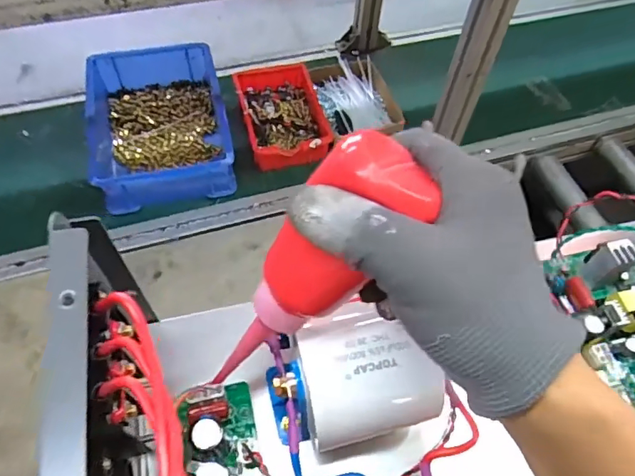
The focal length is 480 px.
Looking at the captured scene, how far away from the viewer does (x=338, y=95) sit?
90.1 cm

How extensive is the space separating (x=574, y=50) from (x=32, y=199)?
1.137m

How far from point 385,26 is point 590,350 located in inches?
34.37

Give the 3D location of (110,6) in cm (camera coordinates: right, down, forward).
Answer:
(-20.0, -22.5, 47.6)

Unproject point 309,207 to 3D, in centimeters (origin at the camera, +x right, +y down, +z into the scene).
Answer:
(-0.3, -1.2, 18.6)

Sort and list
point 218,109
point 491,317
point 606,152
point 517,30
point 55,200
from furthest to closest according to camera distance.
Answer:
1. point 517,30
2. point 606,152
3. point 218,109
4. point 55,200
5. point 491,317

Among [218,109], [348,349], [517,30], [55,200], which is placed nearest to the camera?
[348,349]

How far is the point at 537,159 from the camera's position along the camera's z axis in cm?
91.4

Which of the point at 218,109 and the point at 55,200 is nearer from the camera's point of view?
the point at 55,200

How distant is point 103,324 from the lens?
8.69 inches

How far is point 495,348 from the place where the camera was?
170 mm

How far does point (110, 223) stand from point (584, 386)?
794 mm

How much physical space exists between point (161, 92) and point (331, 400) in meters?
0.796

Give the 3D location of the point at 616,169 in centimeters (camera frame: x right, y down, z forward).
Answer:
(56.7, -12.9, 90.3)

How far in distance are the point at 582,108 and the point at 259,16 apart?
2.317 feet

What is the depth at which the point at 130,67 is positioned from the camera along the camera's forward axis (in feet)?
2.863

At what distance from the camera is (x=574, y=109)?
0.963 m

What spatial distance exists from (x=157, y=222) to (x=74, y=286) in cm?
60.7

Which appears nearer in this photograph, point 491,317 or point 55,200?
point 491,317

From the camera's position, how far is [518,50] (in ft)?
3.663

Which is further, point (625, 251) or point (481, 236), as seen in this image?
point (625, 251)

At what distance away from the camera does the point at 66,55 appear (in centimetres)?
91.3

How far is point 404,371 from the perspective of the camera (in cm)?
24.7
